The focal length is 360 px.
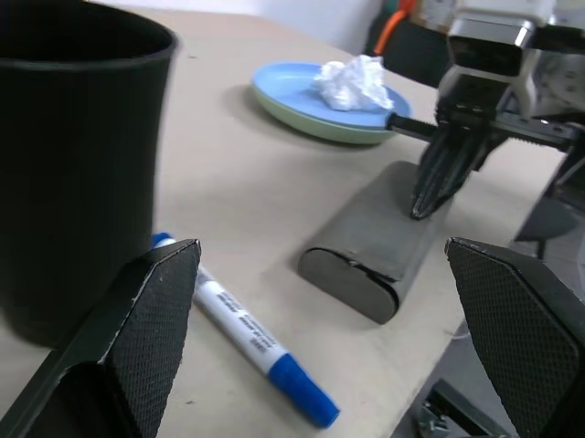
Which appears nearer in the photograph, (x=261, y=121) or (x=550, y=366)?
(x=550, y=366)

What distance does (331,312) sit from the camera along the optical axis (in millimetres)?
187

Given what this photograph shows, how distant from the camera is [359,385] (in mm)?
157

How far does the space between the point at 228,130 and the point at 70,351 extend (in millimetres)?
294

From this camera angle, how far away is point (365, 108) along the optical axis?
0.420 m

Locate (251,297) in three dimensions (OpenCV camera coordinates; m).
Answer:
(-0.021, 0.039, 0.183)

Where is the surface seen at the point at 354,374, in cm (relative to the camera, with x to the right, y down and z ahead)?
(2.7, 6.9, 16.1)

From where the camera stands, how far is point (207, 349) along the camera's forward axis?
0.509 ft

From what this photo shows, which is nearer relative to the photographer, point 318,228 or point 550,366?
point 550,366

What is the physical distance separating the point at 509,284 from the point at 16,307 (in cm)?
15.1

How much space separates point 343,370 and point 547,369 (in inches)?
4.30

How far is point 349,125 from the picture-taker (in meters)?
0.344

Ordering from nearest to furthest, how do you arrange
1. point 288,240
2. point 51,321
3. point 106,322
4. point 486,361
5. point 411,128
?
point 106,322
point 486,361
point 51,321
point 288,240
point 411,128

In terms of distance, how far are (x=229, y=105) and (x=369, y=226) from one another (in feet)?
0.778

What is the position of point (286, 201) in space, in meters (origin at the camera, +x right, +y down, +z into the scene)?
(-0.005, -0.014, 0.259)

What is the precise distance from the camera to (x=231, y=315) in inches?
6.36

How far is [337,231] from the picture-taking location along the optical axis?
0.666 ft

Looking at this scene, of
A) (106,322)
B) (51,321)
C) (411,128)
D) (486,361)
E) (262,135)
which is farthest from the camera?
(262,135)

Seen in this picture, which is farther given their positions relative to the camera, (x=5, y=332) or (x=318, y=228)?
(x=318, y=228)

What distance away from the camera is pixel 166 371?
0.250 ft

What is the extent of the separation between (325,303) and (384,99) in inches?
11.94

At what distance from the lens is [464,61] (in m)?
0.219

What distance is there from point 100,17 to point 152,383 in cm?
11.3
